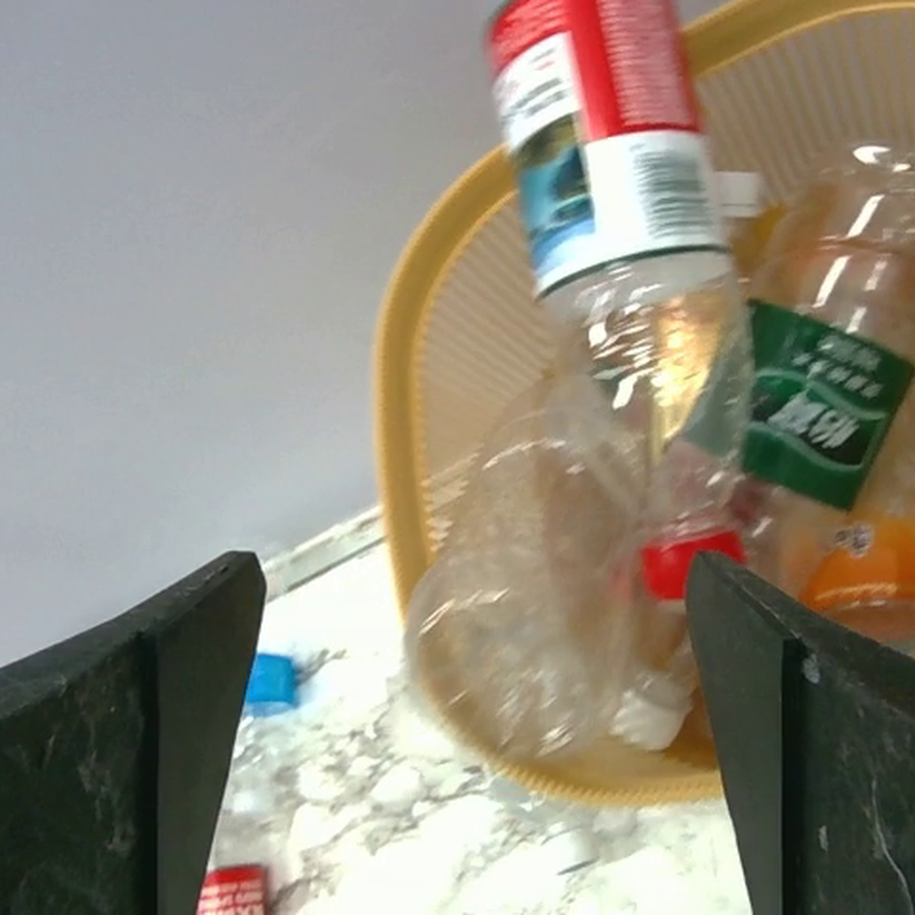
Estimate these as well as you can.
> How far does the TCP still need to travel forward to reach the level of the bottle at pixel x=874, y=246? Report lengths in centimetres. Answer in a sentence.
The approach-axis offset between the TCP and the bottle at pixel x=874, y=246 is 14.4 centimetres.
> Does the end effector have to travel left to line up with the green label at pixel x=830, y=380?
Nope.
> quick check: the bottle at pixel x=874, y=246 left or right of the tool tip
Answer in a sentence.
With the gripper as reference, the bottle at pixel x=874, y=246 sits to the right.
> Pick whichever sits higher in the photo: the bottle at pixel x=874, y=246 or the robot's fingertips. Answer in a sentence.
In the photo, the bottle at pixel x=874, y=246 appears higher than the robot's fingertips.
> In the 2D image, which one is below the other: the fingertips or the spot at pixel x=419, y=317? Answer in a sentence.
The fingertips appear below the spot at pixel x=419, y=317 in the 2D image.
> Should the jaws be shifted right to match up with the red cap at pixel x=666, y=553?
Yep.
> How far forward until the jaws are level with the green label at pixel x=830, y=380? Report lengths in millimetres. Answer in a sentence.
Looking down the gripper's axis, the fingertips are behind the green label at pixel x=830, y=380 by 106 millimetres.
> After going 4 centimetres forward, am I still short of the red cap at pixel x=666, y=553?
Yep.
